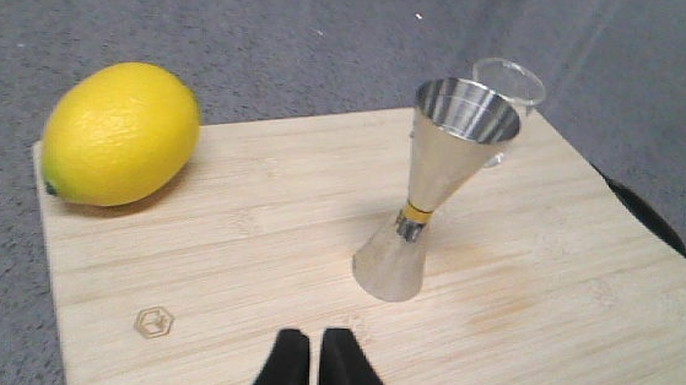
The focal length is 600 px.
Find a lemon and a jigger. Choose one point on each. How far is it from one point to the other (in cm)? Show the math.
Lemon: at (122, 131), depth ~ 28.9 cm
Jigger: at (465, 123), depth ~ 27.5 cm
Gap across the image ~ 16.0 cm
Depth gap = 28.9 - 27.5 = 1.4 cm
Straight-line distance = sqrt(gap across the image**2 + depth gap**2) = sqrt(16.0**2 + 1.4**2) = 16.1 cm
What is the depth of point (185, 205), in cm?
33.7
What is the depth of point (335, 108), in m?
0.47
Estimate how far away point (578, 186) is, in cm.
43.1
